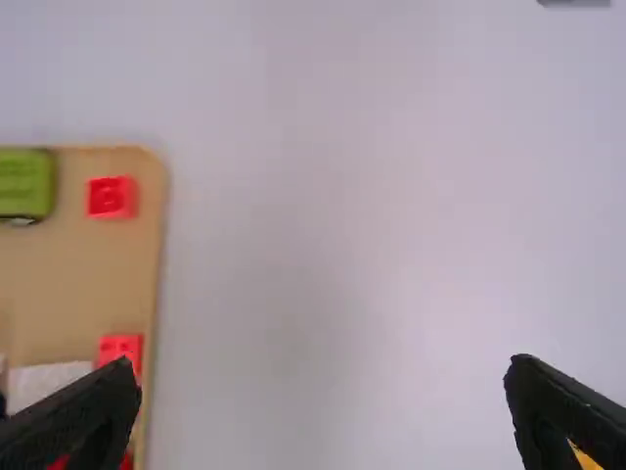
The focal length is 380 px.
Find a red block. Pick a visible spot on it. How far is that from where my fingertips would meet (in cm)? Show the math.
Where the fingertips would meet: at (323, 377), depth ~ 9.5 cm
Red block: at (111, 196), depth ~ 30.8 cm
Ahead = object depth - fingertip depth = 30.8 - 9.5 = 21.3 cm
Right of the fingertips ~ -17.1 cm
Down from the fingertips ~ -6.9 cm
Distance = sqrt(ahead**2 + right**2 + down**2) = sqrt(21.3**2 + (-17.1)**2 + (-6.9)**2) = 28.2 cm
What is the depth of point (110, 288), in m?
0.317
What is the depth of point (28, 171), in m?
0.315
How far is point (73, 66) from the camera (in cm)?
35.9
